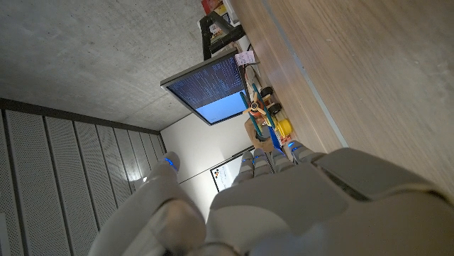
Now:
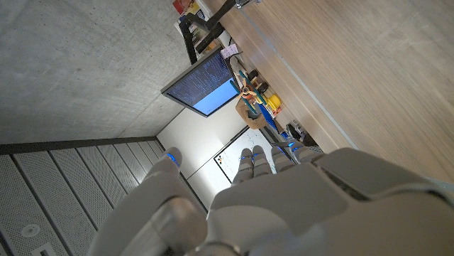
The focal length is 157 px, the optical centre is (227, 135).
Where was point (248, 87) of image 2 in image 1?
[258, 104]
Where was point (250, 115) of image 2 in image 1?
[257, 136]
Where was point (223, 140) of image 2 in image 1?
[224, 154]
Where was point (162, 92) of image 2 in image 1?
[162, 84]
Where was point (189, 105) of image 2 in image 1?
[192, 107]
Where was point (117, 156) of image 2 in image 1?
[113, 141]
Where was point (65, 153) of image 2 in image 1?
[60, 123]
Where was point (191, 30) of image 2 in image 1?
[213, 32]
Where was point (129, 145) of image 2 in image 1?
[129, 133]
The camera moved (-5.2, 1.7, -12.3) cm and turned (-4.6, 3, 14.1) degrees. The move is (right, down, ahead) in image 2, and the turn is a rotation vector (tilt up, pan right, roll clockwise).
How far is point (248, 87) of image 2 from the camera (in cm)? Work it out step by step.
Same point in image 1: (258, 104)
Lens distortion: small
Without the rotation = (258, 104) rotated by (4.6, -3, -14.1) degrees = (240, 85)
Parallax in x = 240 - 248 = -8 px, too small to triangulate
Depth ≈ 87.4 cm
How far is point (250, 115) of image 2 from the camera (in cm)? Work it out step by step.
Same point in image 1: (257, 136)
Lens distortion: small
Without the rotation = (257, 136) rotated by (4.6, -3, -14.1) degrees = (247, 117)
Parallax in x = 247 - 250 = -3 px, too small to triangulate
Depth ≈ 199.9 cm
